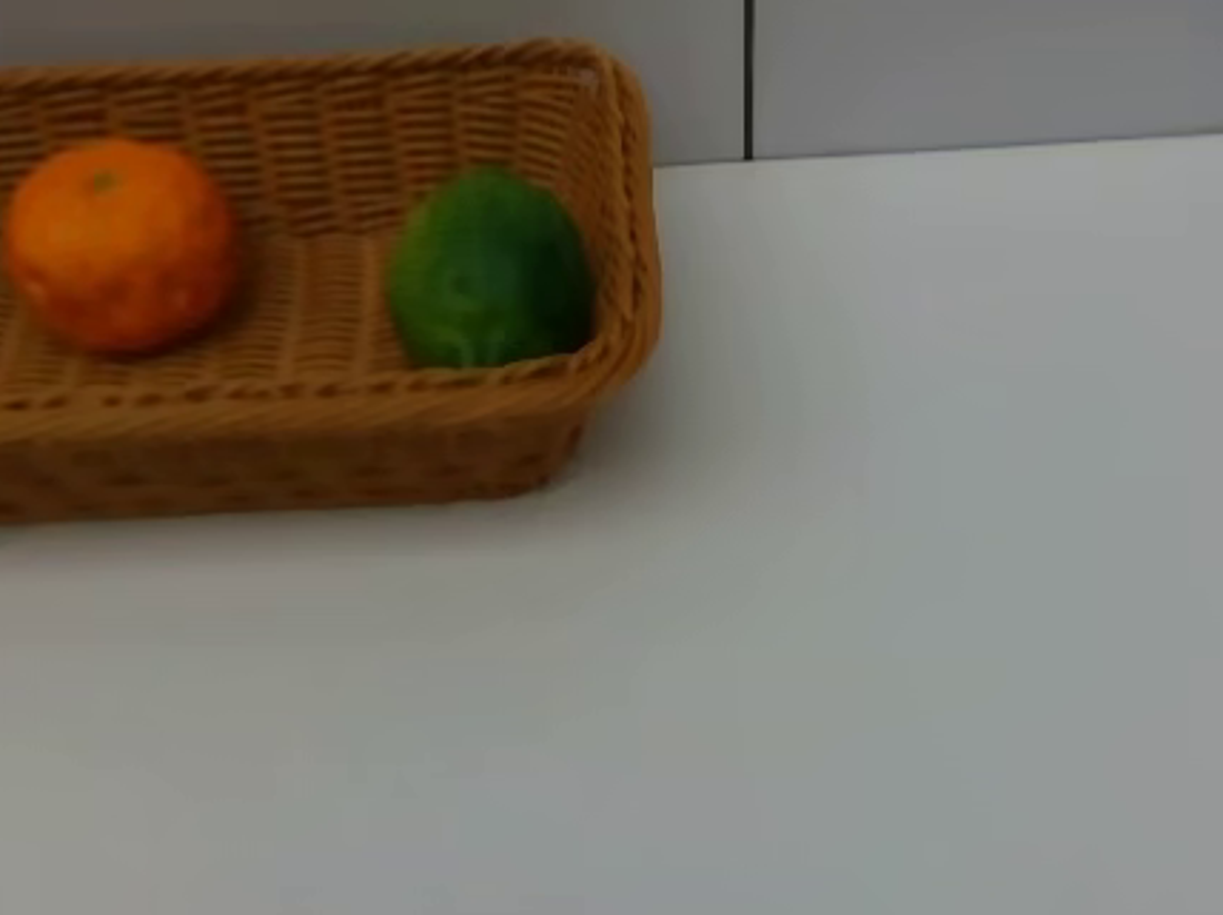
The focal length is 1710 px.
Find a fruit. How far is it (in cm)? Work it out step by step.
Location: (118, 240)
Endpoints: (7, 246), (238, 246)
Size in pixels = 238 − 7 = 231 px
Physical size ≈ 7.1 cm
Distance = focal length × physical size ÷ size in pixels = 1710 × 7.1 ÷ 231 = 52.6 cm
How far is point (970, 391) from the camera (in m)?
0.57
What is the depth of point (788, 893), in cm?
43.4
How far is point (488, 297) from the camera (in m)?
0.51
